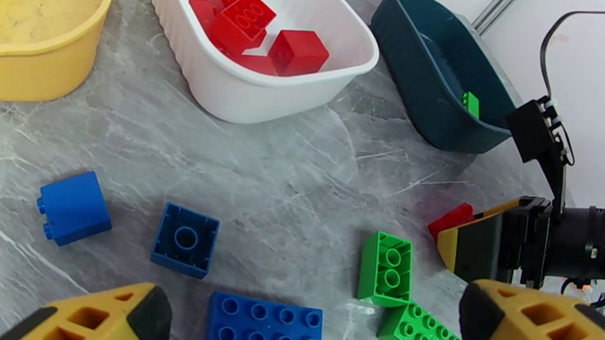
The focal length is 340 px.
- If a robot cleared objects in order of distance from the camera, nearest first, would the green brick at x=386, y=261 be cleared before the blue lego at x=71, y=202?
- No.
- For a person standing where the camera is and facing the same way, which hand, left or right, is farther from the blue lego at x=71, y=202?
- Right.
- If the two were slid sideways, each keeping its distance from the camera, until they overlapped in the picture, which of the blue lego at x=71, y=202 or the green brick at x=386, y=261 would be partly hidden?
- The green brick.
